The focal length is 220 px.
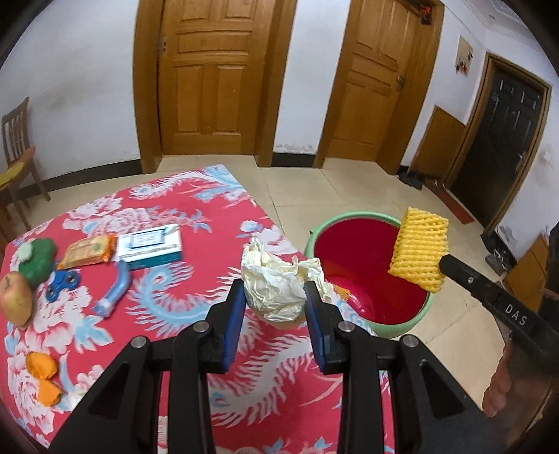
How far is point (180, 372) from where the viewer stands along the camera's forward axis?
0.052 m

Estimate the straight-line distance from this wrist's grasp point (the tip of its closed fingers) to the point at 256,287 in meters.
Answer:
0.023

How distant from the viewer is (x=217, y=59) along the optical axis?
1.108 meters

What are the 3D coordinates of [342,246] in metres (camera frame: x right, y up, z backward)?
(0.142, -0.033, -0.447)

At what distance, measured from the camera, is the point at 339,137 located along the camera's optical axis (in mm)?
1764

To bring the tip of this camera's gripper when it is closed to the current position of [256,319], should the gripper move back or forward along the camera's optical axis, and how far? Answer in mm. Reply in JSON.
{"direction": "forward", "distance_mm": 77}

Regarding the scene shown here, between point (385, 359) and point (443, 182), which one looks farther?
point (443, 182)

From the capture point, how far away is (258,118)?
1.472 m

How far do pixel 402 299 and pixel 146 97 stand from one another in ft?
5.428

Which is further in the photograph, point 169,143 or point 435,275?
point 169,143

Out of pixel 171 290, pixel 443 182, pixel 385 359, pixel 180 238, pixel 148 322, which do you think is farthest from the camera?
pixel 443 182

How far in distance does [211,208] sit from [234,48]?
144.7cm

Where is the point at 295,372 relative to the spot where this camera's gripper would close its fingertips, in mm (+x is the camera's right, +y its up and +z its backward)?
(18, -99, -41)

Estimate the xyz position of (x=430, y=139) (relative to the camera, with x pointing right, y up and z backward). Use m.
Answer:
(1.575, 0.936, -1.647)

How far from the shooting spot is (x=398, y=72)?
4.403 feet

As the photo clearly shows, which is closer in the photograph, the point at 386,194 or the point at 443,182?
the point at 386,194

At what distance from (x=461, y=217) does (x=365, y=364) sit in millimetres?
2473

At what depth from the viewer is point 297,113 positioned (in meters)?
1.329

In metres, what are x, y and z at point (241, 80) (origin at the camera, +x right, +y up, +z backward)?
(-0.253, 1.078, -1.256)

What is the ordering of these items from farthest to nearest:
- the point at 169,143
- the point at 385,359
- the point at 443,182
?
1. the point at 443,182
2. the point at 169,143
3. the point at 385,359

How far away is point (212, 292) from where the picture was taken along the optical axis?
8.78 inches

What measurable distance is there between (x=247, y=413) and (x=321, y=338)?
0.140m

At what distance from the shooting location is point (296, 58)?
1.034 m

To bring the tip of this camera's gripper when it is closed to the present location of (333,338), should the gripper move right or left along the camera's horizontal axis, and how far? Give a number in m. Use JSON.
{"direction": "right", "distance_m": 0.022}

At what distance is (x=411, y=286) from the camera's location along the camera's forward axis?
1.173ft

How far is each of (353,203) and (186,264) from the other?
1.353 m

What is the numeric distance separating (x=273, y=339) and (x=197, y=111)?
1.661 metres
